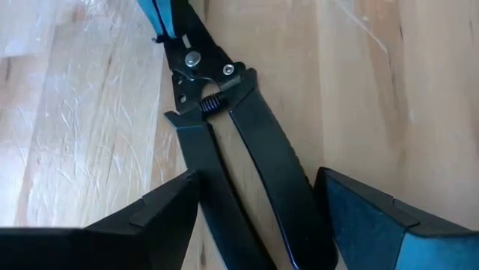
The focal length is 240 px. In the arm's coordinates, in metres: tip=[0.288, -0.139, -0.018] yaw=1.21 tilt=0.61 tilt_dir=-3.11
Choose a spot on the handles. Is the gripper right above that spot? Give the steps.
Handles: at (254, 150)
Spot straight below the gripper: (263, 179)
Gap right in the picture ≈ 0.000 m
Gap up in the picture ≈ 0.011 m
Picture right, in the arm's axes = (cos(yaw), sin(yaw)) = (cos(1.21), sin(1.21)) = (0.353, 0.936)
Picture up, in the arm's axes = (-sin(yaw), cos(yaw)) = (-0.936, 0.353)
Move = gap right × picture right + gap up × picture up = 0.000 × (0.353, 0.936) + 0.011 × (-0.936, 0.353) = (-0.010, 0.004) m
Target = tip + move = (0.288, -0.139) + (-0.010, 0.004) = (0.278, -0.135) m
Length of the move = √((-0.010)² + 0.004²) = 0.011 m
Lined up (within 0.02 m)? 0.011 < 0.02, so yes
